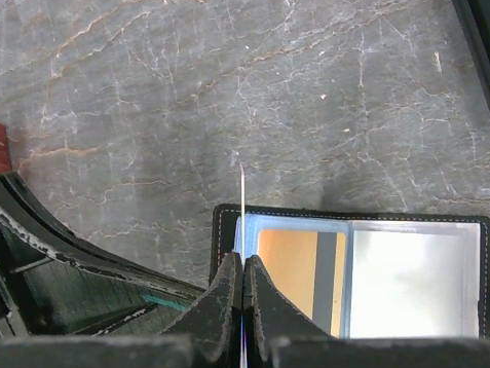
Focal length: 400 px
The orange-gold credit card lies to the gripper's right.
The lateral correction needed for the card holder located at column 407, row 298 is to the right.
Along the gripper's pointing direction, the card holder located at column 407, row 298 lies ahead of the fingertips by two centimetres.
